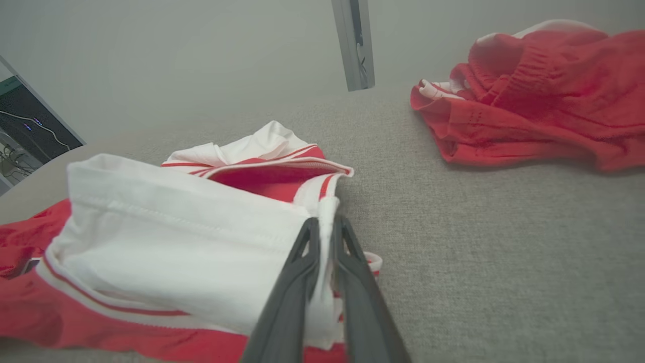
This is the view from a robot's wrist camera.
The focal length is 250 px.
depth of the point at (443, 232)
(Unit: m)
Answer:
0.135 m
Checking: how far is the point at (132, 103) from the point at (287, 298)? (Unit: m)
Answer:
0.899 m
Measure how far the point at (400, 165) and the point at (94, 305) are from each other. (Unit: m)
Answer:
0.187 m
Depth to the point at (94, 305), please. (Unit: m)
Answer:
0.105 m
